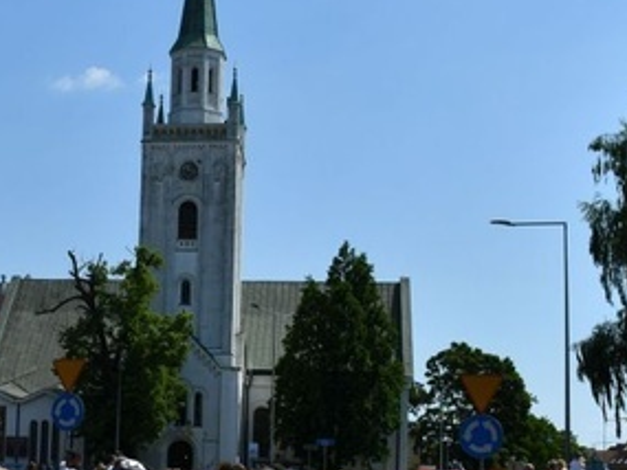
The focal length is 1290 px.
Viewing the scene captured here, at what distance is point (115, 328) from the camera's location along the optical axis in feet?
208

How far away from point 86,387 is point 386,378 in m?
20.4

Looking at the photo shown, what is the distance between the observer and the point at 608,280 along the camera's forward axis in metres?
43.3

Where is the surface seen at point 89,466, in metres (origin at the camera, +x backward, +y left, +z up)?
(-65.73, 11.64, -12.09)

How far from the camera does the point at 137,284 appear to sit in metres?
61.6

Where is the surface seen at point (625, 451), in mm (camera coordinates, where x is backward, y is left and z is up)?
(-40934, -9518, -6721)

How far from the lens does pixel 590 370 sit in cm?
4348

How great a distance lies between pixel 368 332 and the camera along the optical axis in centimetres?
7771

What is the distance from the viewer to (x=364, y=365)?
76.7 metres

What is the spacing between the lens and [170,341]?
2553 inches

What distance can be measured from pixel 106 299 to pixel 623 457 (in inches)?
1038

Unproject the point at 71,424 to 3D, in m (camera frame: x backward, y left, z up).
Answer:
(-19.16, 3.66, -2.88)

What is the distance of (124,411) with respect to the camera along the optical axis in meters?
63.0

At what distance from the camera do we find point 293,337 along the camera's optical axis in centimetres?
7831
